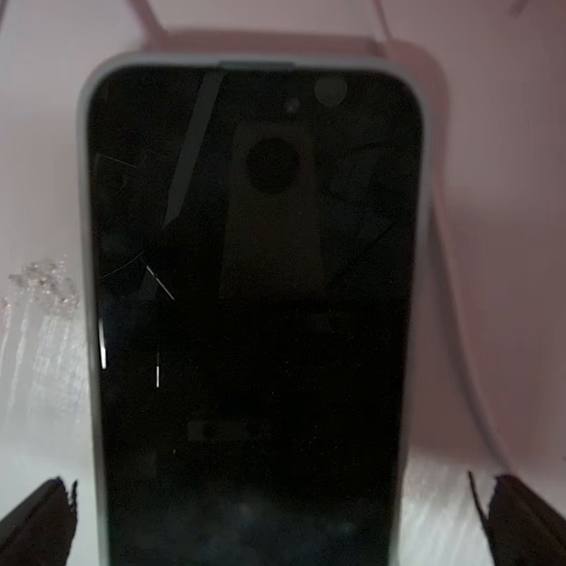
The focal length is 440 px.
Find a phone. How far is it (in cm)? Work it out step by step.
Position in the image: (252, 173)
Edges: (92, 353), (407, 351)
Apparent span = √((407 - 92)² + (353 - 351)²) = 315 px
Physical span ≈ 7.3 cm
Depth = focal length · physical span / apparent span = 440 · 7.3 / 315 = 10.2 cm
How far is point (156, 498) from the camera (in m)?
0.106
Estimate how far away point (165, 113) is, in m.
0.094
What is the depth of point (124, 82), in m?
0.092
